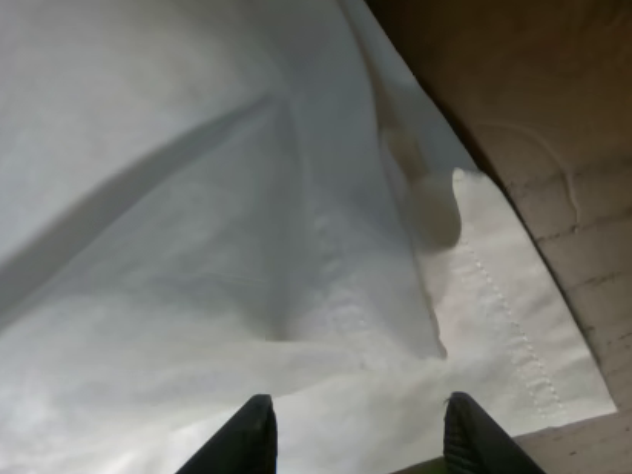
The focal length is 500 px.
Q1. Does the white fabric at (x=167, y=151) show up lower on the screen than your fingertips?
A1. no

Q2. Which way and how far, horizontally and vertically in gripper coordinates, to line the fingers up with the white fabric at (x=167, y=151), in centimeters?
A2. 4.6 to the left and 4.3 up

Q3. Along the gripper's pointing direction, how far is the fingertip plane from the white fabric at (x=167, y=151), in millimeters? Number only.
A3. 46

